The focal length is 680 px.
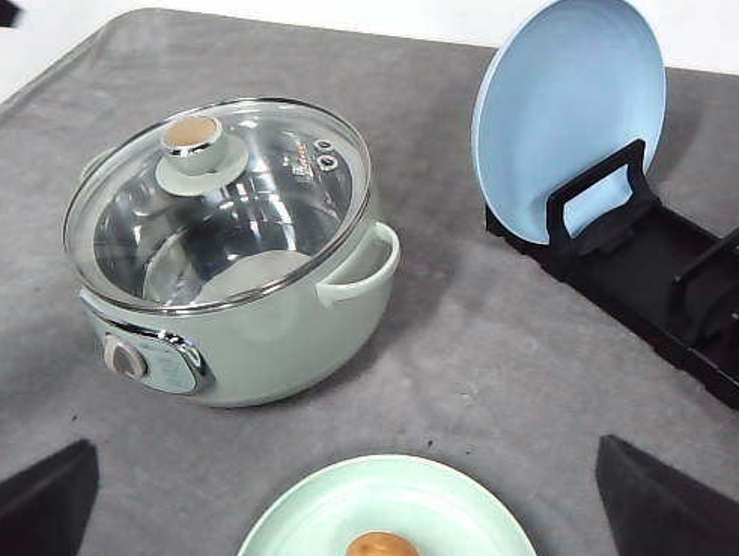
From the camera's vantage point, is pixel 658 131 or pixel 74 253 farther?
pixel 658 131

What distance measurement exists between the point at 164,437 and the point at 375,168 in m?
0.356

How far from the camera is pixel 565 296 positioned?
0.581m

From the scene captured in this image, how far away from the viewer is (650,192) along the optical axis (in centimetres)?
61.0

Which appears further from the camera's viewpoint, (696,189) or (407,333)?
(696,189)

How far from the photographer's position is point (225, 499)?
1.626 feet

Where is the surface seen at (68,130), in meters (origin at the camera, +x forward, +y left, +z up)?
(0.871, 0.387, 0.189)

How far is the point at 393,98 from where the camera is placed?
2.674 feet

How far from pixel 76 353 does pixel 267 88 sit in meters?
0.428

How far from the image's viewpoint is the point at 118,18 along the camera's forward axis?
3.529 feet

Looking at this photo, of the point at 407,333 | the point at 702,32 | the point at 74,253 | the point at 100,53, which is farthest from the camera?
the point at 100,53

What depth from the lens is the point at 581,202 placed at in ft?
1.961

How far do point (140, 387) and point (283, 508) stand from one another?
19.0 cm

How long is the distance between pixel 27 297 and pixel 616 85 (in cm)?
58.6

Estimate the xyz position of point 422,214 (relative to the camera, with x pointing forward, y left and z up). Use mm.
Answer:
(673, -52, 62)

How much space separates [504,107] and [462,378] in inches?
8.52

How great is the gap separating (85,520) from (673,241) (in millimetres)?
581

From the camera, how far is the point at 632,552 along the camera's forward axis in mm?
105

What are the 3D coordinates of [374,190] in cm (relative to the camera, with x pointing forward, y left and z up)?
(51.5, -0.3, 6.6)

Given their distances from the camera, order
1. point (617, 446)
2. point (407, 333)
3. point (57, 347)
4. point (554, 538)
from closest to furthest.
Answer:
point (617, 446) < point (554, 538) < point (407, 333) < point (57, 347)

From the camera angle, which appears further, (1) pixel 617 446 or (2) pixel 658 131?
(2) pixel 658 131

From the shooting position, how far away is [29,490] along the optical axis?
100 mm

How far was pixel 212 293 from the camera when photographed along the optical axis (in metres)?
0.600
